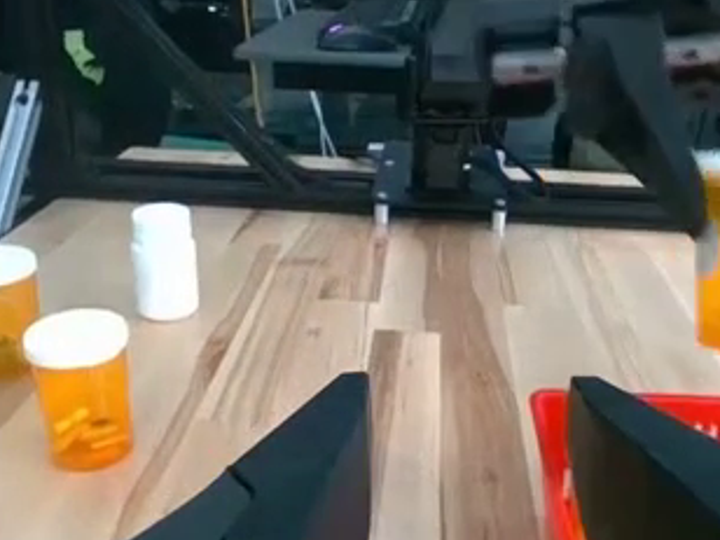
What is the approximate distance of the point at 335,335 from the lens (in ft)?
1.63

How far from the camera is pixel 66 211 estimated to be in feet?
2.30

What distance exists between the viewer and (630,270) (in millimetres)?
602

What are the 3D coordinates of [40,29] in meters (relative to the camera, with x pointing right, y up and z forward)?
(-0.269, 0.204, 0.660)

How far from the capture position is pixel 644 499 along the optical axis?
77 millimetres

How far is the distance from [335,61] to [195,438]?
2.898 feet

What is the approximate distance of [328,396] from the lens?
0.10 metres

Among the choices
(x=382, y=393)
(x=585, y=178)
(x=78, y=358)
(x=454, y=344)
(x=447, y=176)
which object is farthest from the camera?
(x=585, y=178)

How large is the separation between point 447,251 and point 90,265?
282 mm

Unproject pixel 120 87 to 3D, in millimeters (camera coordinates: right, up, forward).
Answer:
(-229, 176, 748)

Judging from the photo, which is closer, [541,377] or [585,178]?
[541,377]

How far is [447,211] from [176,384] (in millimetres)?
335

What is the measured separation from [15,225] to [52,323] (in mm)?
343

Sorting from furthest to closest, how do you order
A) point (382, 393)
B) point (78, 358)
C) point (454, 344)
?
point (454, 344), point (382, 393), point (78, 358)

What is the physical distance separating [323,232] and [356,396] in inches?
22.42

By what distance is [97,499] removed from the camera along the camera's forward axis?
0.35 meters

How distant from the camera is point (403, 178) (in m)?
0.72

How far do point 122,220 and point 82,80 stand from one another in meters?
0.14

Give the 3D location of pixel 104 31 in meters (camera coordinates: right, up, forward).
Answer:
(-0.227, 0.213, 0.692)

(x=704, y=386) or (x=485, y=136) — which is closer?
(x=704, y=386)

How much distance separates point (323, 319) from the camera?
0.52 meters

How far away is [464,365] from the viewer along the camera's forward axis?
1.524 feet

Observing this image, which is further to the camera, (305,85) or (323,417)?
(305,85)
